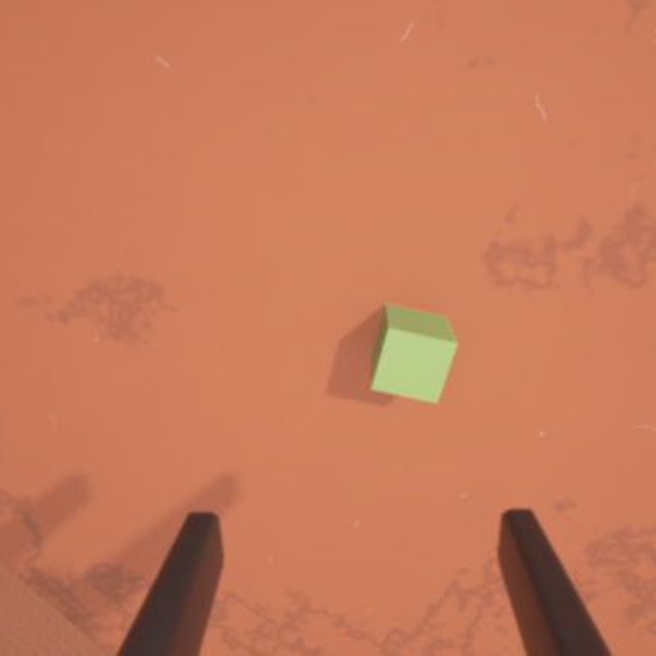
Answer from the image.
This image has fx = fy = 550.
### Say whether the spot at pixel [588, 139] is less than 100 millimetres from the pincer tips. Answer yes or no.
No

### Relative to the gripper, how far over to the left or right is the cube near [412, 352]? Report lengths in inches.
From here, 0.8 inches right.

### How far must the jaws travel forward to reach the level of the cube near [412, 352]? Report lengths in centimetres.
9.5 centimetres forward.

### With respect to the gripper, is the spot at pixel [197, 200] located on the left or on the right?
Pretty sure it's left.

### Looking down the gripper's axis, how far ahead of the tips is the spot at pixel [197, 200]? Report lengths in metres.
The spot at pixel [197, 200] is 0.121 metres ahead.

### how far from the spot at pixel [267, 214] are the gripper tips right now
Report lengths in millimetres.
I estimate 135 millimetres.

